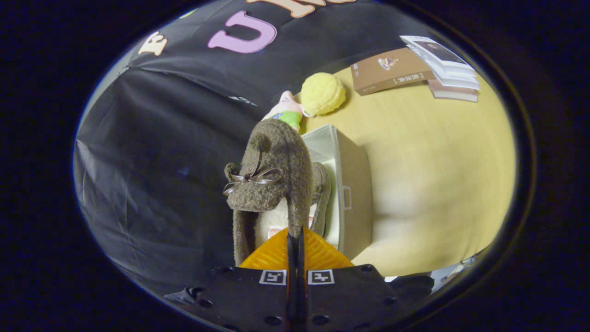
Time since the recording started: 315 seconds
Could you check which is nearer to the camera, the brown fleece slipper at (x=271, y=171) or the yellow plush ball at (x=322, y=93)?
Of the brown fleece slipper at (x=271, y=171) and the yellow plush ball at (x=322, y=93), the shallower in depth is the brown fleece slipper.

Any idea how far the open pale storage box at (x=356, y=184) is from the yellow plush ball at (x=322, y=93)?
The vector from the open pale storage box at (x=356, y=184) to the yellow plush ball at (x=322, y=93) has a length of 33.6 centimeters.

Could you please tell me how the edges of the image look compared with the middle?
The edges fade into a dark, rounded border, while the middle is brightly lit.

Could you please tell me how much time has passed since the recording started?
315 seconds

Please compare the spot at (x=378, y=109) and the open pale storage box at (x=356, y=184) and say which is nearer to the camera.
In this photo, of the spot at (x=378, y=109) and the open pale storage box at (x=356, y=184), the one closer to the camera is the open pale storage box at (x=356, y=184).

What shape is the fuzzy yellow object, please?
Round, like a ball

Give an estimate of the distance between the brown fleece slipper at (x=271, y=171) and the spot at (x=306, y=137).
Measured point to point, the brown fleece slipper at (x=271, y=171) and the spot at (x=306, y=137) are 18.1 centimeters apart.

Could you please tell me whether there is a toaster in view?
No, there is no toaster in view.

